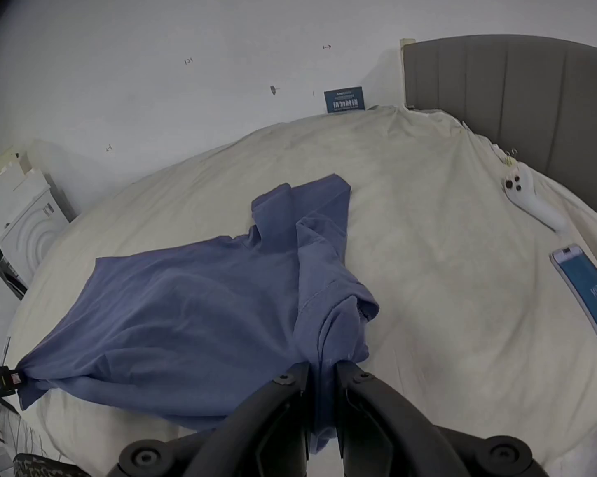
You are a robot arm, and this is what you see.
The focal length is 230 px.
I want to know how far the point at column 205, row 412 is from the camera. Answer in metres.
Roughly 0.159 metres
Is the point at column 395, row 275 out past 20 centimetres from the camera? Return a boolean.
True
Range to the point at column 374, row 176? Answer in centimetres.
Roughly 39.5 centimetres
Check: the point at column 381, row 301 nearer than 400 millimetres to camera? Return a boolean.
True
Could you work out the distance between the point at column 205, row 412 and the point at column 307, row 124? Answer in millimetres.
Roughly 919 millimetres
